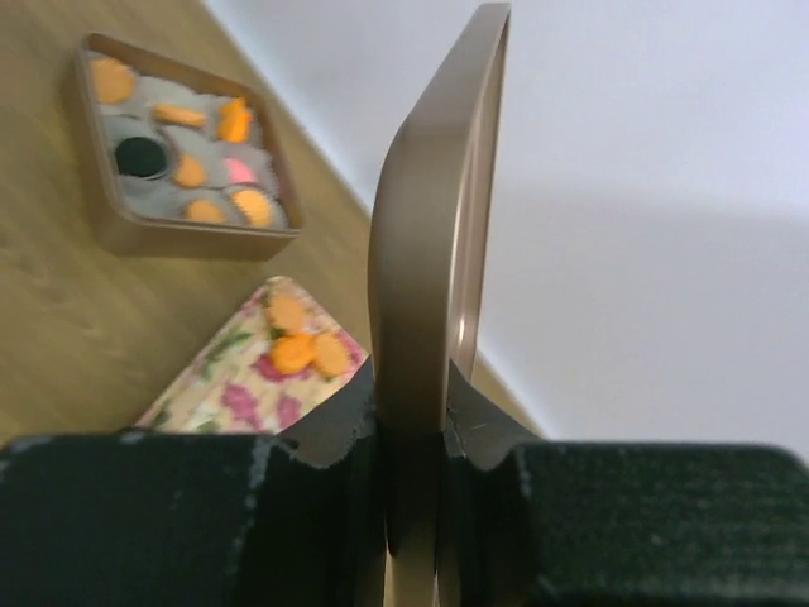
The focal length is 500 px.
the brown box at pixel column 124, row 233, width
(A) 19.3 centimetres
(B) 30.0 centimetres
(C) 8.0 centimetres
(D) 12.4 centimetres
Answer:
A
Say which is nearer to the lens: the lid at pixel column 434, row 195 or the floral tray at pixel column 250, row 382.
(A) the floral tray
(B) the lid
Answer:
B
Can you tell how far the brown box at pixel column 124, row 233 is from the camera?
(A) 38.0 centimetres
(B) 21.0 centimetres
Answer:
A
